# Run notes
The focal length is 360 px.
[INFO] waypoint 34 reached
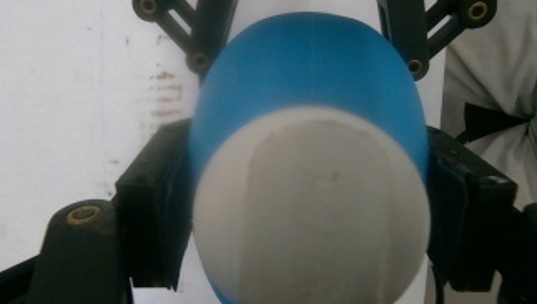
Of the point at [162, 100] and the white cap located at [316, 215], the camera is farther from the point at [162, 100].
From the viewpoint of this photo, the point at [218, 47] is 11.3cm away.
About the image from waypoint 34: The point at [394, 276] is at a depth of 7.1cm.
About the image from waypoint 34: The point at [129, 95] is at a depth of 32.7cm.
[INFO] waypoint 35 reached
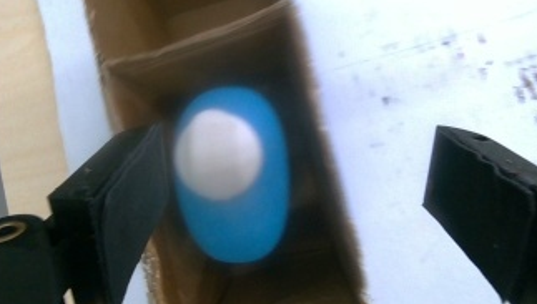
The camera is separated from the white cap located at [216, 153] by 13.4cm.
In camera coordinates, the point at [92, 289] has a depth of 7.0cm.
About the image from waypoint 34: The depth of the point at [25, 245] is 36.2cm.
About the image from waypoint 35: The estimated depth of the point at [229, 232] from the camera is 15.6cm.
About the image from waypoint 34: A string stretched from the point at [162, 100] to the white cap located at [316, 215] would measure 28.3cm.
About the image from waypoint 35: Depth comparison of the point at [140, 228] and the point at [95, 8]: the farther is the point at [95, 8].
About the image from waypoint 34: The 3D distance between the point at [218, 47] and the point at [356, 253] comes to 7.6cm.
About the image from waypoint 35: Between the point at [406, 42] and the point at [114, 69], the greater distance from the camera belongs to the point at [406, 42].
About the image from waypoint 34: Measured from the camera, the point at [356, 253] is 6.9cm away.
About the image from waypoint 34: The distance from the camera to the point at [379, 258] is 7.0cm.
